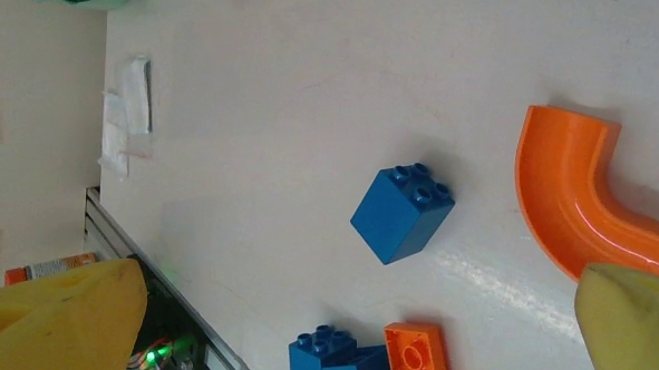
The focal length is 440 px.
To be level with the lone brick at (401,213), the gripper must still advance 104 mm.
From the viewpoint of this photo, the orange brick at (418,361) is 240 mm away.
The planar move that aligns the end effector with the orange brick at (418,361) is 33 mm right and 151 mm down.
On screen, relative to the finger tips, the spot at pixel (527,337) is lower.
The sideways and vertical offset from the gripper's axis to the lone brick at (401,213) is 21 mm right and 62 mm down.
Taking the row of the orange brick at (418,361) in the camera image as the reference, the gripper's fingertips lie above it.
